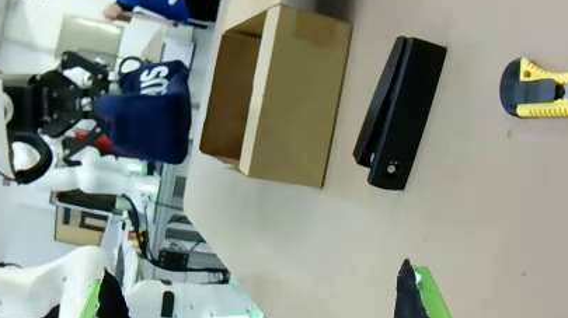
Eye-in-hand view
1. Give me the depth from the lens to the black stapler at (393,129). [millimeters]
391
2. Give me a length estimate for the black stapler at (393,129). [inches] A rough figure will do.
5
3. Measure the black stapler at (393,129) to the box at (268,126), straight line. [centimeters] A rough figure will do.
16
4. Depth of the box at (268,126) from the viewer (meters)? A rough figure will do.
0.52
